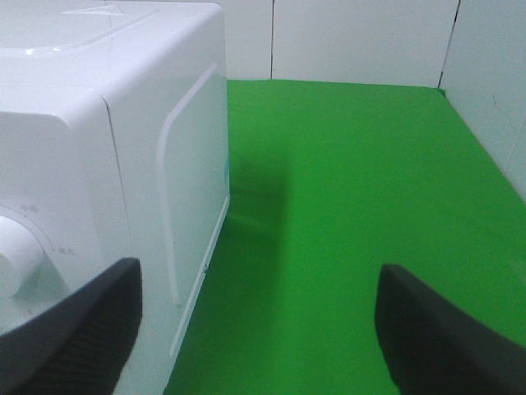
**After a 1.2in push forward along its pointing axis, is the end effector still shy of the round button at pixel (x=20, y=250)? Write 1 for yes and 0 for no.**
1

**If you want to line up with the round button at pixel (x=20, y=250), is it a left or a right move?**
Left.

